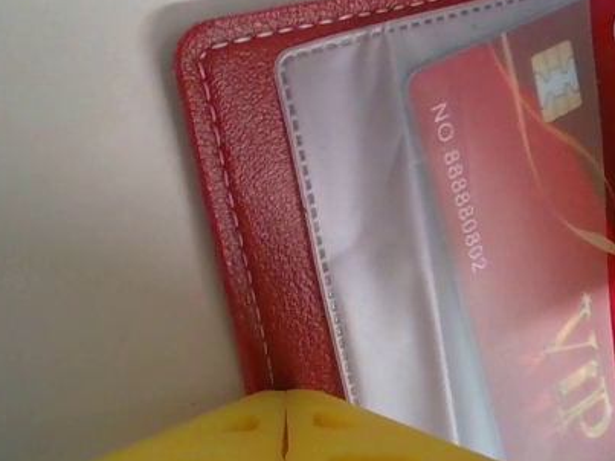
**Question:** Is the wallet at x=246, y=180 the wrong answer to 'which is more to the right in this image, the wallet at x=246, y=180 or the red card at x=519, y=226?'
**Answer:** yes

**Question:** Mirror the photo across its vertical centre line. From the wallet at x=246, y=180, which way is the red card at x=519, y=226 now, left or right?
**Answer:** left

